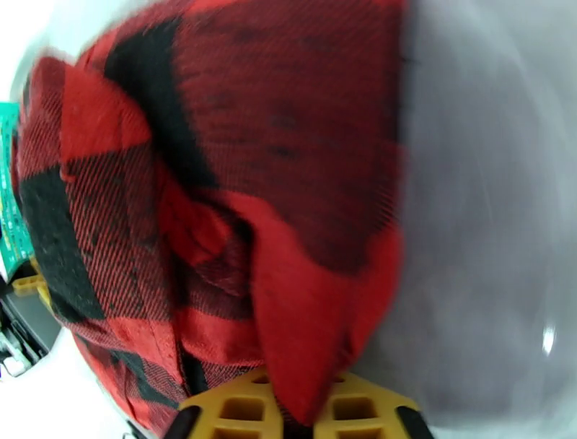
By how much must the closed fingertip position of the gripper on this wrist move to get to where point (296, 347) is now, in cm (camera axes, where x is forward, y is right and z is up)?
(-2.6, -0.3, 2.1)

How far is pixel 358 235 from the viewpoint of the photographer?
0.204 ft

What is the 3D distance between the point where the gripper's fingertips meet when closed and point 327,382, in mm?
29

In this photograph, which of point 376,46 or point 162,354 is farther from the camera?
point 162,354

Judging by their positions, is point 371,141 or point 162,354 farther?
point 162,354

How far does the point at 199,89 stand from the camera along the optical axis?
6.5 cm

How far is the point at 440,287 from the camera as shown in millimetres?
64

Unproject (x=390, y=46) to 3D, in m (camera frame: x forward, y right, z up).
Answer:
(0.053, 0.019, 0.036)

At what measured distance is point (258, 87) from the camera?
60mm

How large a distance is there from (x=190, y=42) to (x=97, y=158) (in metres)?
0.04

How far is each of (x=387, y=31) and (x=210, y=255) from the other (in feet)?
0.22

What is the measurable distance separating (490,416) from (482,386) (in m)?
0.01

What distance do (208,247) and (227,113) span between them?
3.3cm

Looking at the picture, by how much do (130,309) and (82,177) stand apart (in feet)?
0.13

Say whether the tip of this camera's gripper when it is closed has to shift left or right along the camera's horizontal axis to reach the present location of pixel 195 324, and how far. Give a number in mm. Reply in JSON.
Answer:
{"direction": "left", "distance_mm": 31}

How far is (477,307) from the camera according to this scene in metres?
0.06

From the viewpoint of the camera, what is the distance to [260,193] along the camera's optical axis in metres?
0.07

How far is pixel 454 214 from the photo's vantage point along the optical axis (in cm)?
5.8

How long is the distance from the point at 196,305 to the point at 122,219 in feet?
0.10

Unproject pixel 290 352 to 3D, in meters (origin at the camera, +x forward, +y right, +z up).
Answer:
(0.065, -0.002, -0.030)

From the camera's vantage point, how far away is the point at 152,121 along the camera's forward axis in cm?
7.1

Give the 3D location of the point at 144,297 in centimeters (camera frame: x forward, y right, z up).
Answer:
(7.5, -4.3, -2.1)

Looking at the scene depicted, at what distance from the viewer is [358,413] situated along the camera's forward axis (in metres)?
0.07
